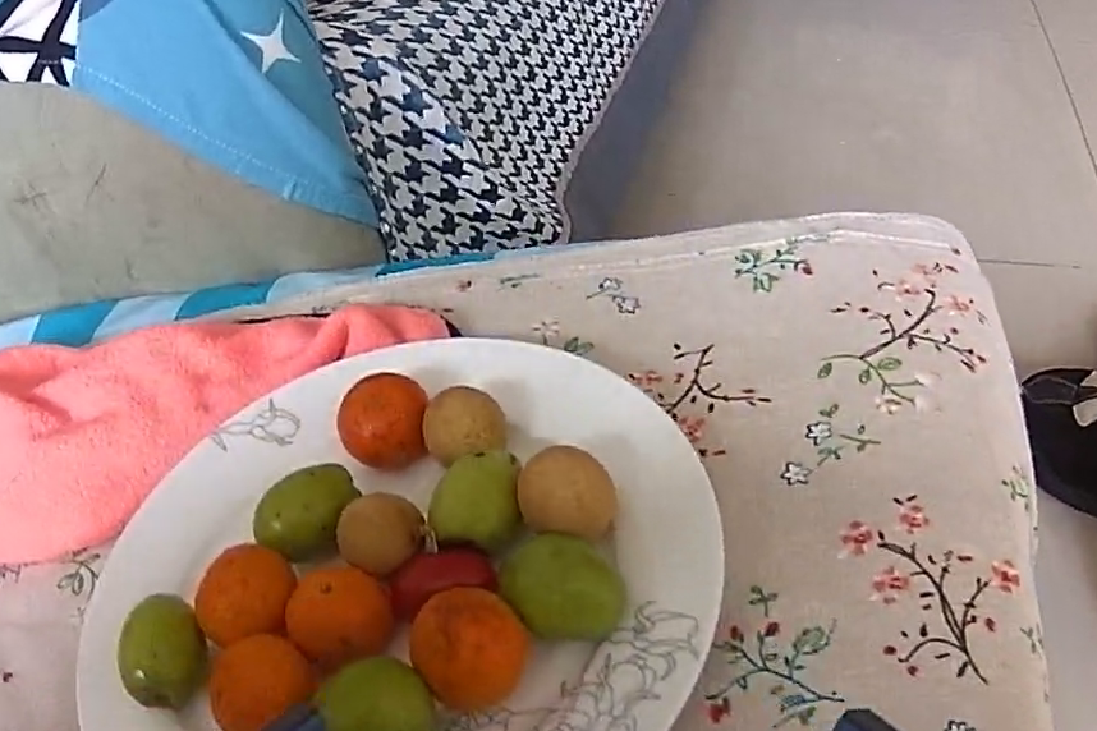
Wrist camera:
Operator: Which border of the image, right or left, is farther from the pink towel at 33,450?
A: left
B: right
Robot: B
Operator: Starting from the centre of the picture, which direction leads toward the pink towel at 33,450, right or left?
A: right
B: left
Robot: B
